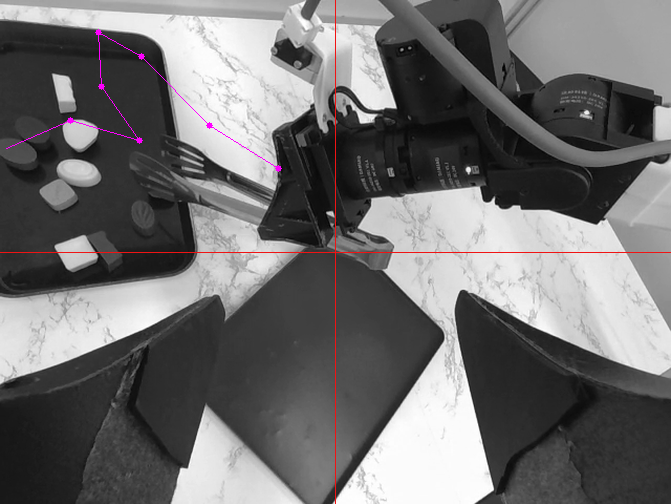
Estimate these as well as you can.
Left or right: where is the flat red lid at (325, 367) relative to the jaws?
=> Left
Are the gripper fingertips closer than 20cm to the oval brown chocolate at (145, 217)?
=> No
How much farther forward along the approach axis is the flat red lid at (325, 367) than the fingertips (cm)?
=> 10.7cm
